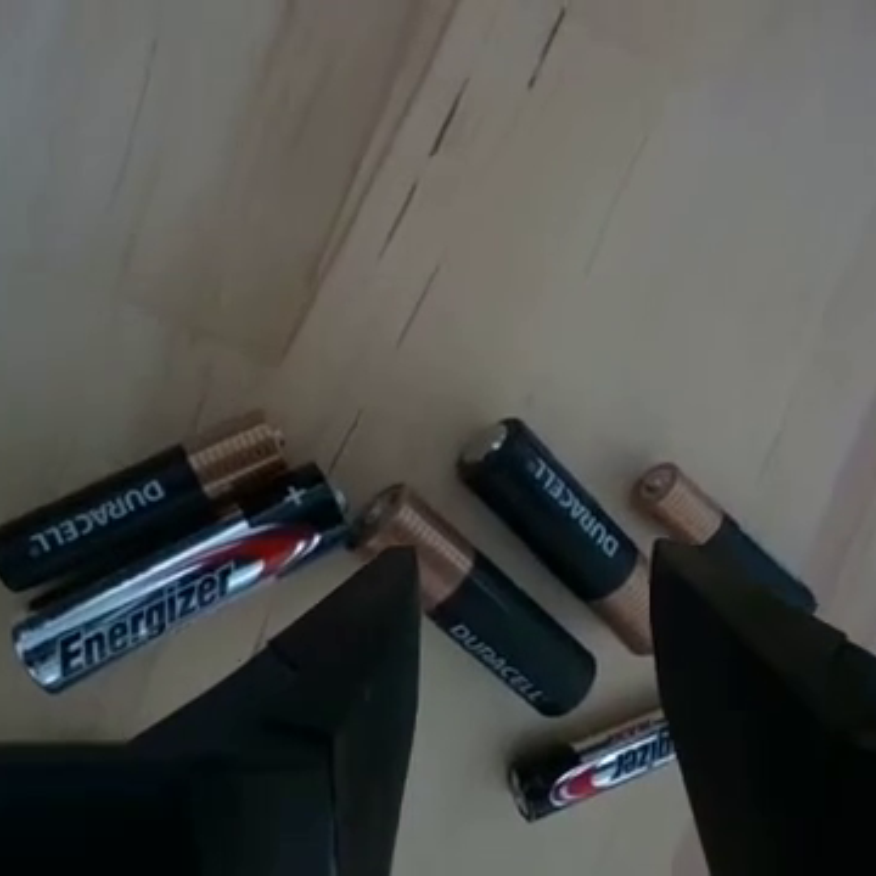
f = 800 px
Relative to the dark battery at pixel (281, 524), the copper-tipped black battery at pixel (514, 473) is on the right in the image.
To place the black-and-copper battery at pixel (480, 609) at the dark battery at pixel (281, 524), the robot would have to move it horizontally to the left in the image.
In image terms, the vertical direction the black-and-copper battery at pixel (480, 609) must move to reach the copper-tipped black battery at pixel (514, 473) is up.
